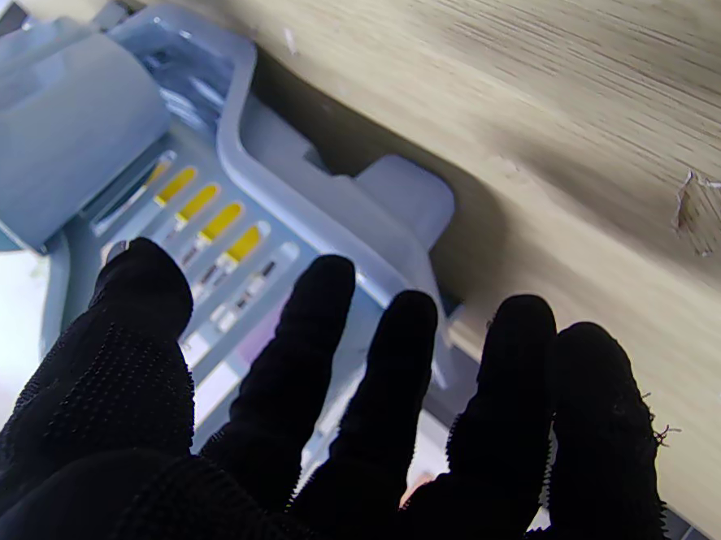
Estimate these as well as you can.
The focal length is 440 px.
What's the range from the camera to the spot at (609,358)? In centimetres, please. 10.5 cm
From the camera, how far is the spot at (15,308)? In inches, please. 30.1 in
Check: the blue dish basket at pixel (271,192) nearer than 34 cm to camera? yep
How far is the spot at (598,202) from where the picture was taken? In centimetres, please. 15.8 cm
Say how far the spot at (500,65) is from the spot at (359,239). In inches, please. 3.2 in
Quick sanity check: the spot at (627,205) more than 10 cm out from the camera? yep
